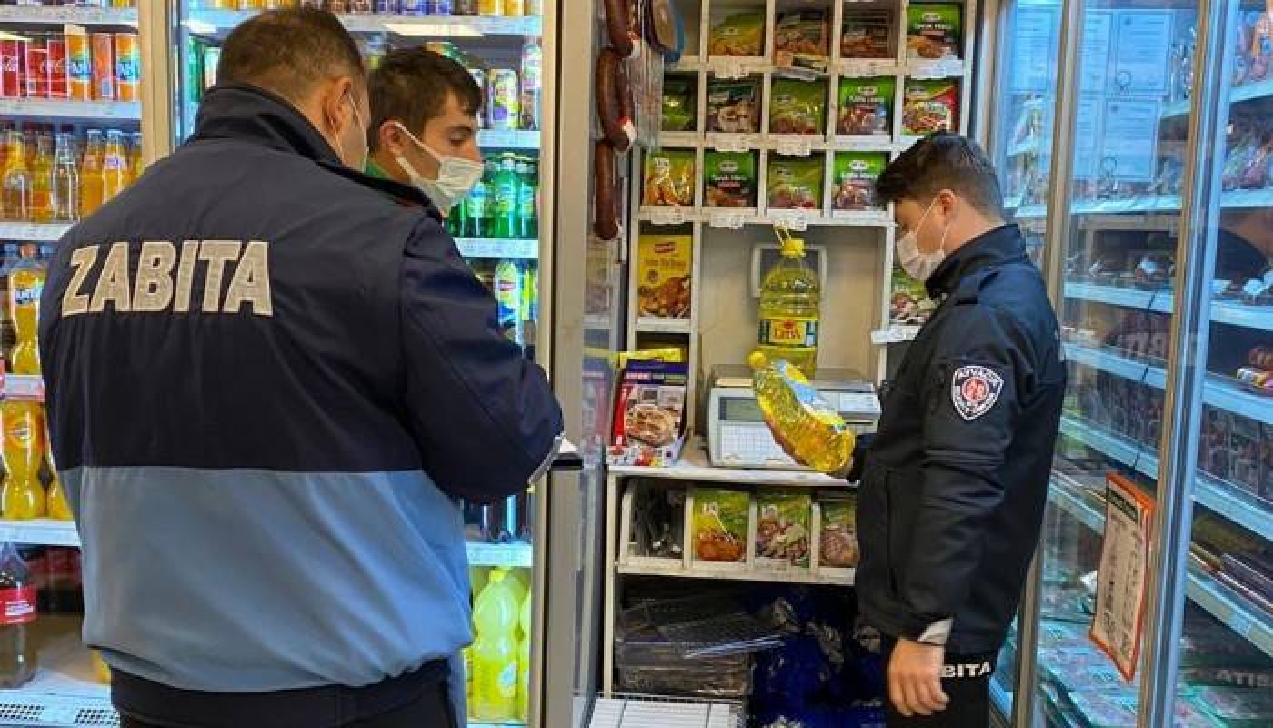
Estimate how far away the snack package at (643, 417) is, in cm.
321.3
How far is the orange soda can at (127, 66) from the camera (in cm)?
269.1
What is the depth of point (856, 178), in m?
3.439
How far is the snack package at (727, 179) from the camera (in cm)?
350.4
